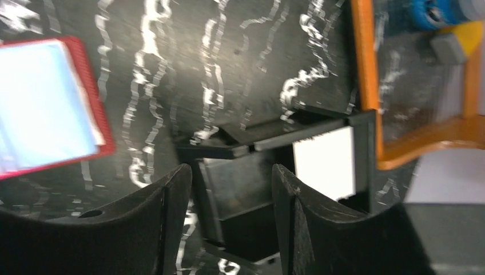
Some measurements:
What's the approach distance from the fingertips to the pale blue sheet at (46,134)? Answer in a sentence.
The forward offset of the pale blue sheet at (46,134) from the gripper's fingertips along the tool axis is 0.061 m.

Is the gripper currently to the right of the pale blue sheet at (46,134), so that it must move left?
yes

